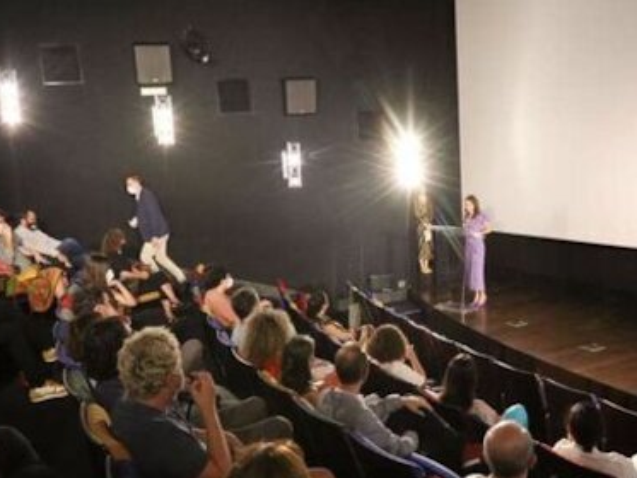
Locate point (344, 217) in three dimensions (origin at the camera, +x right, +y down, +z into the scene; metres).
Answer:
(0.38, -0.31, 8.95)

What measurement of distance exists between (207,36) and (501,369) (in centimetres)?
598

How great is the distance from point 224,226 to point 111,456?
20.8ft

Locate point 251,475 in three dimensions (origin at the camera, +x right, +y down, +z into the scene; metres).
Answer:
(-0.16, 0.56, 1.50)

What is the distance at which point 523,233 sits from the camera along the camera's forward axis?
7.88 m

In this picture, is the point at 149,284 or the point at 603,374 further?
the point at 149,284

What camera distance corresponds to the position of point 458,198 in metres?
9.28

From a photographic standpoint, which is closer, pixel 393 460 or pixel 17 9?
pixel 393 460

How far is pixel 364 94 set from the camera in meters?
8.93

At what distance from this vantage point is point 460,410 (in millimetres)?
3078

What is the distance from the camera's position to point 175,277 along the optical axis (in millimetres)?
7047

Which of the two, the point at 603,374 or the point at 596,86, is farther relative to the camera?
the point at 596,86

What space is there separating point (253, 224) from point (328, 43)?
8.93 ft

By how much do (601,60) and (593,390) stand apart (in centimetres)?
362

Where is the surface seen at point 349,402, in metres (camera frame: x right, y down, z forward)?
(0.14, 0.70, 2.71)

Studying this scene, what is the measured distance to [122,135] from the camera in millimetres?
7751

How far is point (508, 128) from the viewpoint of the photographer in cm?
801

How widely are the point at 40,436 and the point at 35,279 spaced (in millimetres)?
2205

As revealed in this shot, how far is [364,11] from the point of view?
8.82m

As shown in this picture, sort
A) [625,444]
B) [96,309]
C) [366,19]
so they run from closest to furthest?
[625,444]
[96,309]
[366,19]

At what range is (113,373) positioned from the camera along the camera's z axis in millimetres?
2813

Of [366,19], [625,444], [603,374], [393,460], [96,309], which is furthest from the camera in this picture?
[366,19]

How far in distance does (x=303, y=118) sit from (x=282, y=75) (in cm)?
63
